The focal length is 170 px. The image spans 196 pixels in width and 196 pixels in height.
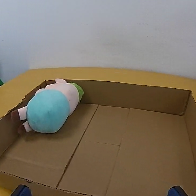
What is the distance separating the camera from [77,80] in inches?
19.00

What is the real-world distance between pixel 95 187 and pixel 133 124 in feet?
0.67

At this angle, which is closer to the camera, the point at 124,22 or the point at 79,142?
the point at 79,142

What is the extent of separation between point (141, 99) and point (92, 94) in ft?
0.47

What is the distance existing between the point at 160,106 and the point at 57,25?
74.2cm

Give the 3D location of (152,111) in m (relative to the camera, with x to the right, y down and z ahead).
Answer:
(0.157, 0.033, 0.461)

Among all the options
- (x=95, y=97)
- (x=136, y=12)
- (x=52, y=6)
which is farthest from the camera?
(x=52, y=6)

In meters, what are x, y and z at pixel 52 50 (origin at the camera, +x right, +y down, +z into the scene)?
(-0.268, -0.301, 0.954)

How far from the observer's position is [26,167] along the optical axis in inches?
11.25

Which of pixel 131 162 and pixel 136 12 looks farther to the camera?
pixel 136 12

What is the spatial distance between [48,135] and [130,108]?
0.793 feet

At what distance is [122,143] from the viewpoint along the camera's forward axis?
13.43 inches

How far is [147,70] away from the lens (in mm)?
860

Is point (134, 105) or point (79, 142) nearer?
point (79, 142)

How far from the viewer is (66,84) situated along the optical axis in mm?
443

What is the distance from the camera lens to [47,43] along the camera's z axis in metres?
0.94

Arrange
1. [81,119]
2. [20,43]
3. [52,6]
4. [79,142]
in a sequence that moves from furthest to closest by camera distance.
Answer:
[20,43] → [52,6] → [81,119] → [79,142]

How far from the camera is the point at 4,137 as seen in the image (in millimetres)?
333

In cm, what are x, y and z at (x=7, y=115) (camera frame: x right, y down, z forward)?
(-21.1, 3.2, 34.5)

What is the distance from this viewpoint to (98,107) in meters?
0.48

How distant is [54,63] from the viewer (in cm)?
99.2

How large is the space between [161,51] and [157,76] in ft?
0.48

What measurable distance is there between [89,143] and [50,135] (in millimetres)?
101
